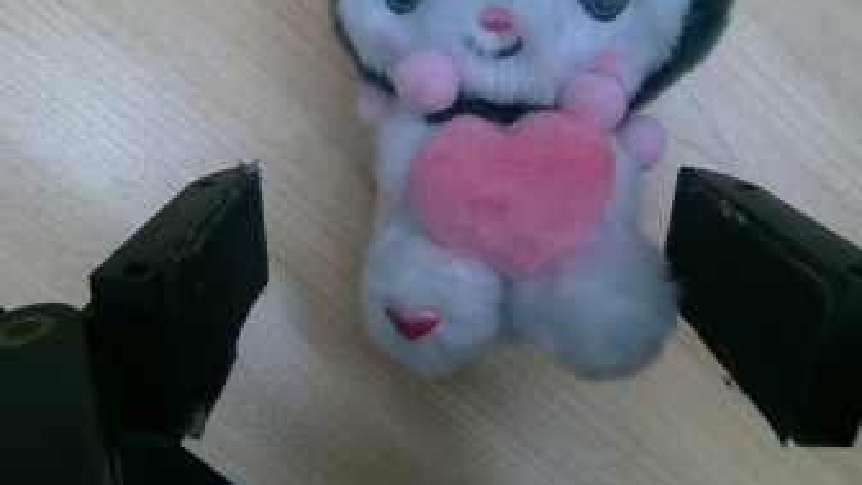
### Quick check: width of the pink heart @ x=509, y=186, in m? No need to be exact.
0.03 meters

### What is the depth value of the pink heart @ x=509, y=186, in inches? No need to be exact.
3 inches

